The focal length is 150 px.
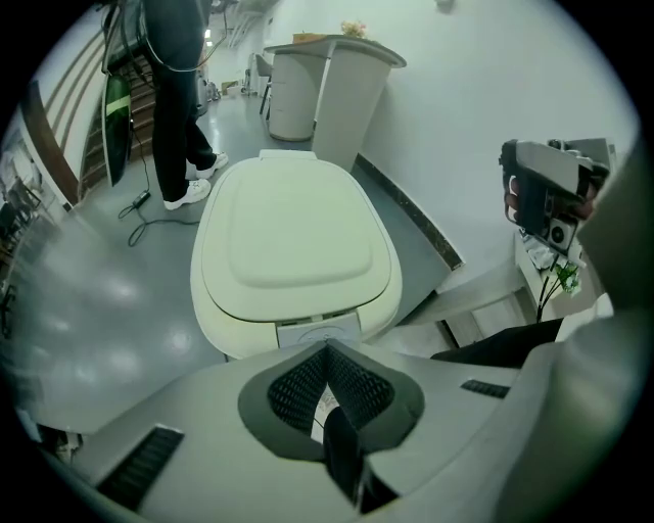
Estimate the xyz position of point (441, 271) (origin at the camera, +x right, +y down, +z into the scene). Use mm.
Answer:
(701, 58, 820)

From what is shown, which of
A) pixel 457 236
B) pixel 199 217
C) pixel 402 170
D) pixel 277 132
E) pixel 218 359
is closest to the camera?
pixel 218 359

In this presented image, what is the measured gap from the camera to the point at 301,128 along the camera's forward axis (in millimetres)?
1074

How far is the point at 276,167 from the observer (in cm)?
20.9

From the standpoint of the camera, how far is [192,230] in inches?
22.54

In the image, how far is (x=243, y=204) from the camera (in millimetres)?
158

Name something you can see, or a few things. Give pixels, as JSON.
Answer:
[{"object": "single trash bin", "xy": [290, 245]}, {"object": "glossy grey floor", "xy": [93, 297]}]

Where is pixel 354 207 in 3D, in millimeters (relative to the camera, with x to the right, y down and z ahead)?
(34, -70, 191)

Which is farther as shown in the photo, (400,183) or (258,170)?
(400,183)

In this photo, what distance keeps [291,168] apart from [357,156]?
121.0 centimetres

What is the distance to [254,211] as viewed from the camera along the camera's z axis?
0.156 meters

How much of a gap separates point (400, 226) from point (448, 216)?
297mm

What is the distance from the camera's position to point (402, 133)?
2.471 feet

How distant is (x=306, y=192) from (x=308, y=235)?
72 millimetres

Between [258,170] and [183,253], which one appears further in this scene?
[183,253]

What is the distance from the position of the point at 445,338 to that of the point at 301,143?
2040 millimetres

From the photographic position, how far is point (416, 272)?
77.1cm

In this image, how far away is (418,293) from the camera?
716mm
